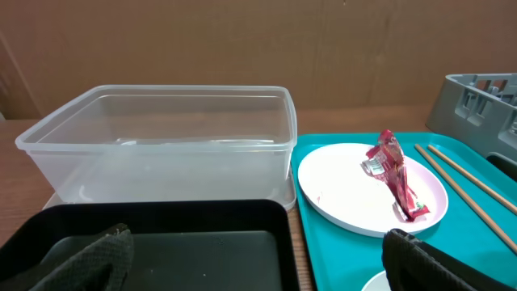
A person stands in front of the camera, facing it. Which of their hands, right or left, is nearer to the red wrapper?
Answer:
Left.
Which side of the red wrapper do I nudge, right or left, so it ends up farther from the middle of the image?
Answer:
Left.
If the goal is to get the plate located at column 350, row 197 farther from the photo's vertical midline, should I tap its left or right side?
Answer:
Left.
